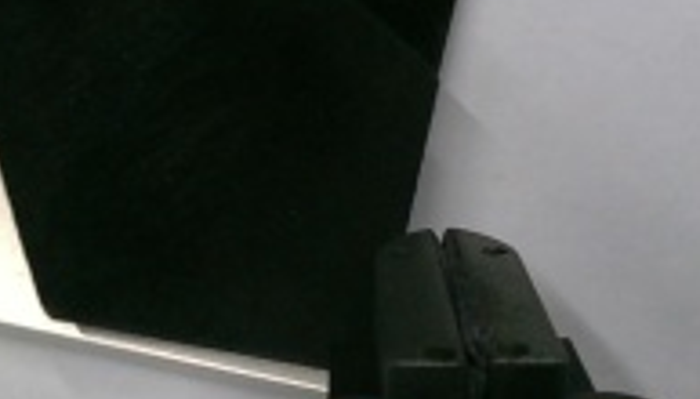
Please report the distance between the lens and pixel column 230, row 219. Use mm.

Roughly 103 millimetres

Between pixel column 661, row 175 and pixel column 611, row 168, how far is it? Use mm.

Roughly 8 millimetres

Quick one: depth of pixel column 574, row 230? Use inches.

Roughly 4.7 inches

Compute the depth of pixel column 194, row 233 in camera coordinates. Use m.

Roughly 0.102 metres

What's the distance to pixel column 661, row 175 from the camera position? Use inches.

Roughly 4.8 inches

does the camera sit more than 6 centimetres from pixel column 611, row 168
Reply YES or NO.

YES

